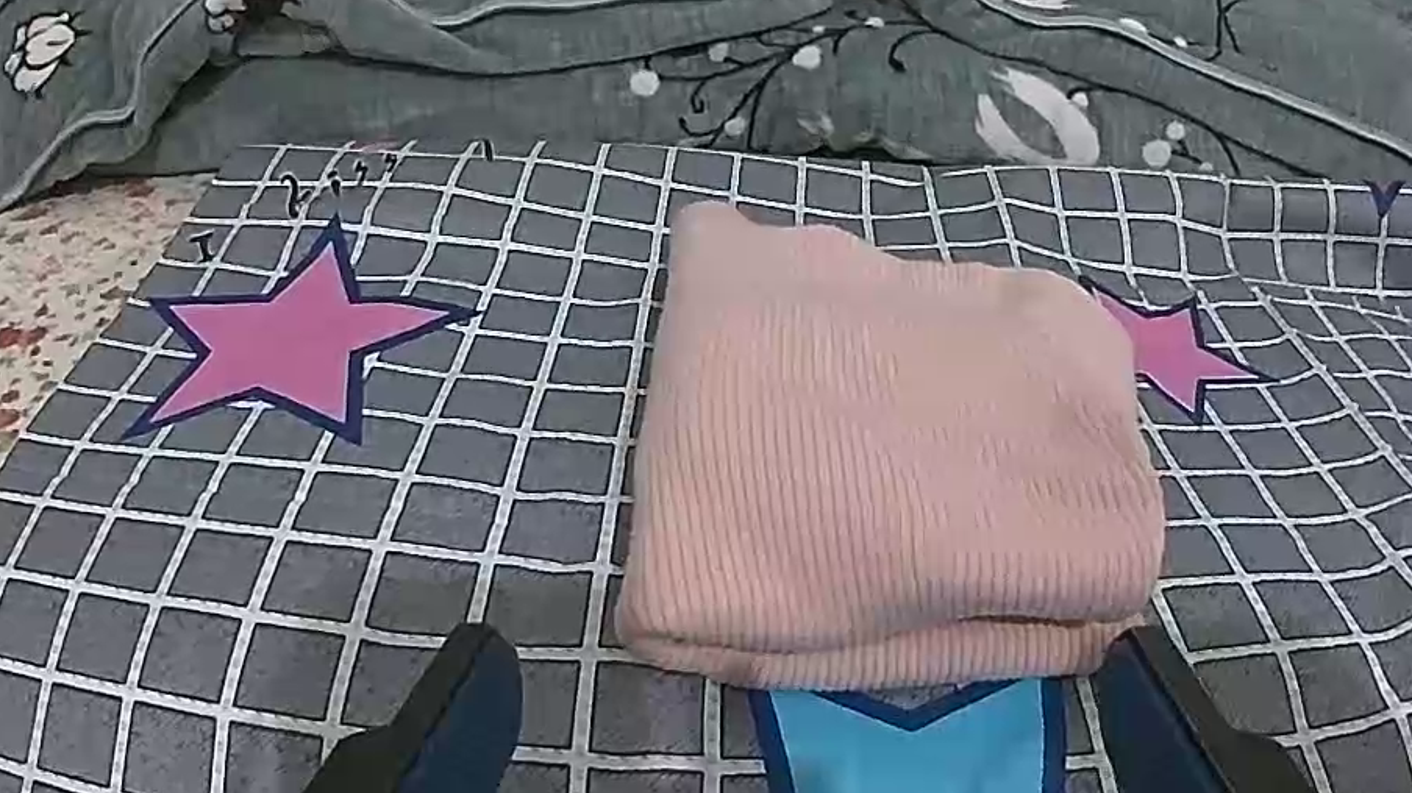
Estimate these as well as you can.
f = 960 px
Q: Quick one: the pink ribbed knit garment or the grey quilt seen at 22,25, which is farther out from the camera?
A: grey quilt
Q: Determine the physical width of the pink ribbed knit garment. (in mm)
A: 178
